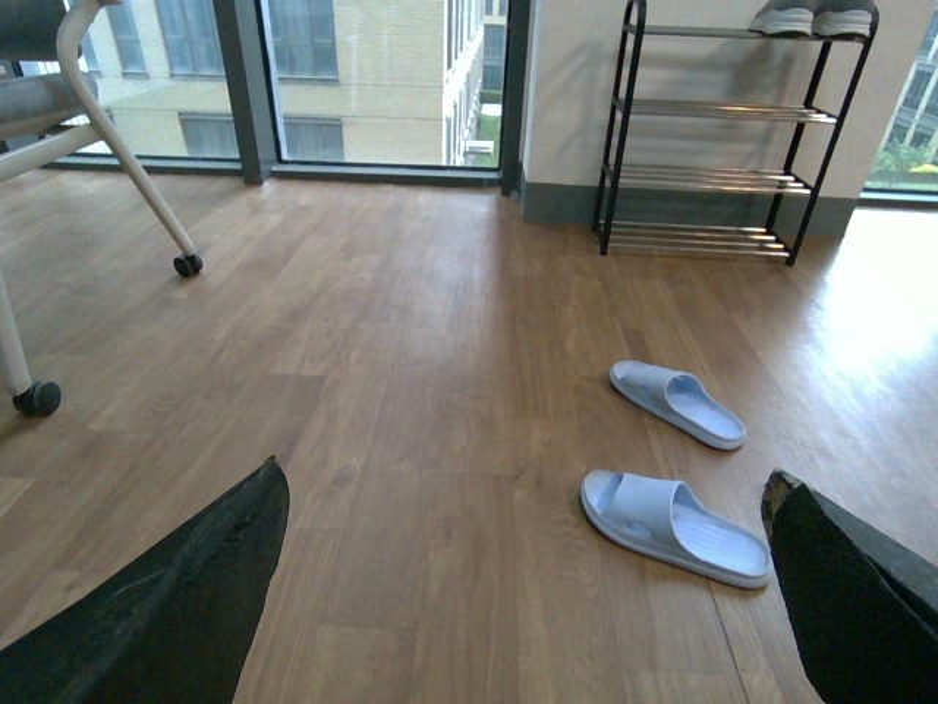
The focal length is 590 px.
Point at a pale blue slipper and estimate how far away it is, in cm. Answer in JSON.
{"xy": [671, 395], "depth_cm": 88.6}
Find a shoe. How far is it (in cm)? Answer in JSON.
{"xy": [786, 21], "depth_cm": 128.5}
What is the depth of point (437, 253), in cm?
143.9
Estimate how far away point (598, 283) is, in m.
1.309
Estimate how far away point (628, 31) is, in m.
1.315
